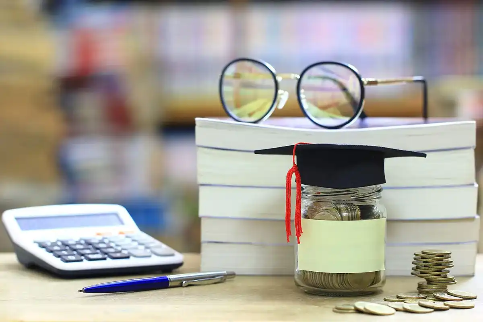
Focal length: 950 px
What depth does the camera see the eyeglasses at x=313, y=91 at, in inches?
30.9
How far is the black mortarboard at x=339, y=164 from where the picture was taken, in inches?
27.4
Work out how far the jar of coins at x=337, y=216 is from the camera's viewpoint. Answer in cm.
69.2
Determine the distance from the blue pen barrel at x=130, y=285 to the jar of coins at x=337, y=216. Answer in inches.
6.4
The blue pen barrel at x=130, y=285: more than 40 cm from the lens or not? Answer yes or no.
yes
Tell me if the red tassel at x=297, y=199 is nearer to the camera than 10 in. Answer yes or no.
no
